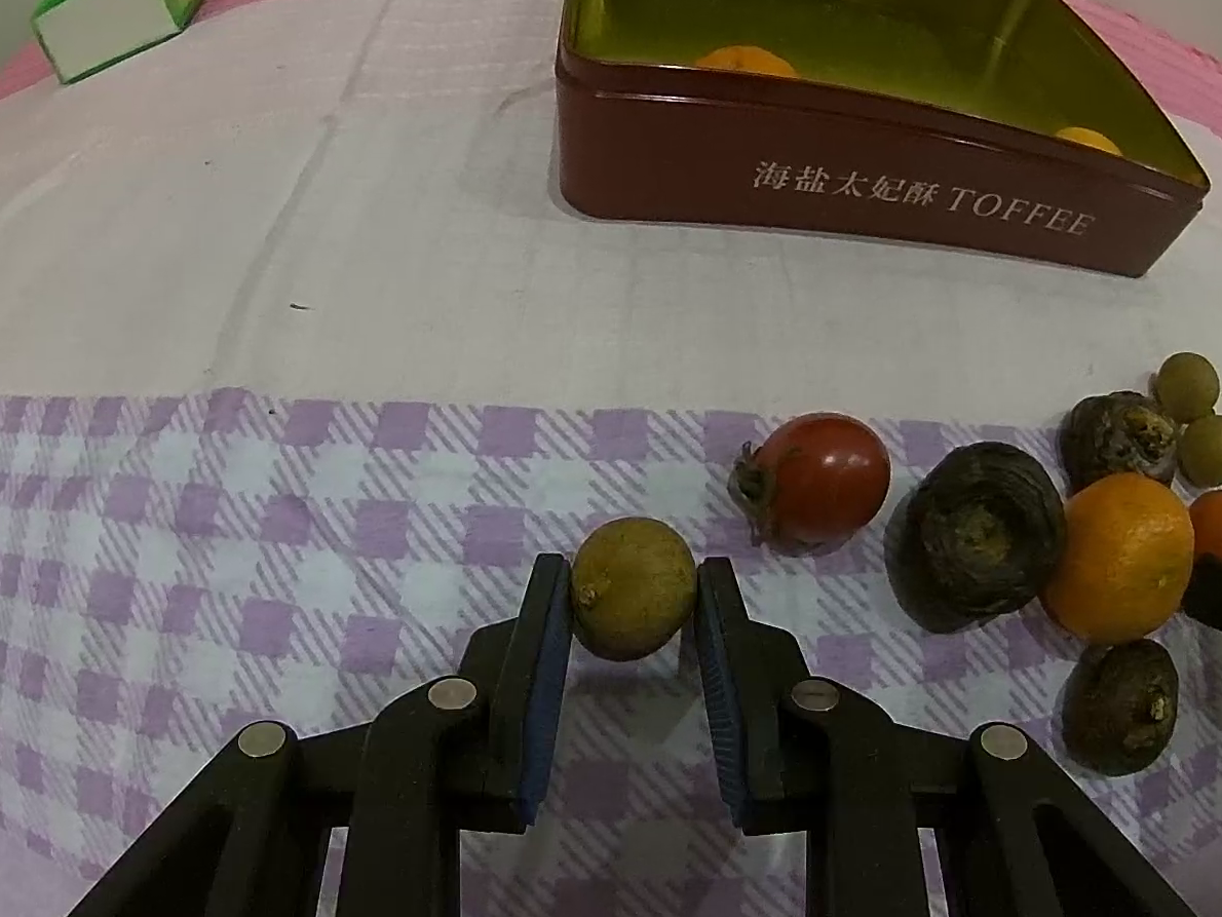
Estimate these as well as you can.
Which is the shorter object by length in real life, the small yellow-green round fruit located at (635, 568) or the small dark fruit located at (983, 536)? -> The small yellow-green round fruit
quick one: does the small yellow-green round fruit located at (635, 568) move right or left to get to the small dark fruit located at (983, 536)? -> Right
